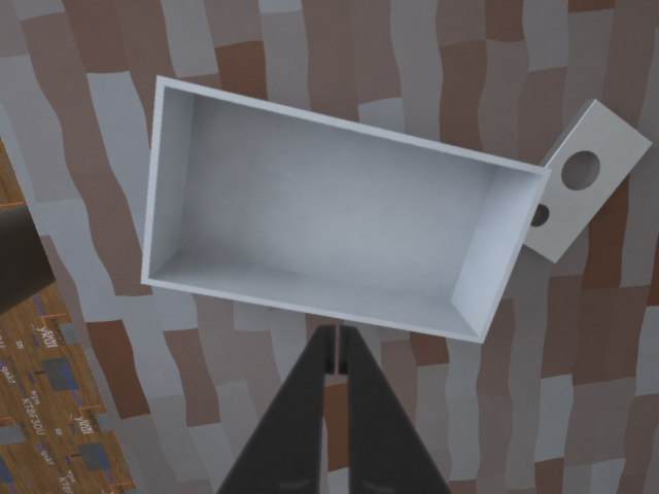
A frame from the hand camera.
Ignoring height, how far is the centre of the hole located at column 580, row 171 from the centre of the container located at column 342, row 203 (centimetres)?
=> roughly 16.4cm
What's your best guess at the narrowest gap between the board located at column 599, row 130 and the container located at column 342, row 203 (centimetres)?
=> roughly 1.0cm
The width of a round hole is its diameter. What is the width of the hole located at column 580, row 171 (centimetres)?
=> roughly 2.6cm
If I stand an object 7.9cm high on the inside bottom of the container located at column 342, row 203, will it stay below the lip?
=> no
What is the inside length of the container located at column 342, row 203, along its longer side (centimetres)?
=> roughly 19.9cm
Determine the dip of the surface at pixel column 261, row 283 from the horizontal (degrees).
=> roughly 90°
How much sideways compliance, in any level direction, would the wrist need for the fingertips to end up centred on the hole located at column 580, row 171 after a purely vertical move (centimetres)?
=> roughly 17.5cm
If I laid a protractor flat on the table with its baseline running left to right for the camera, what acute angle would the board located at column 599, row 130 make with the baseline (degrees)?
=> roughly 59°
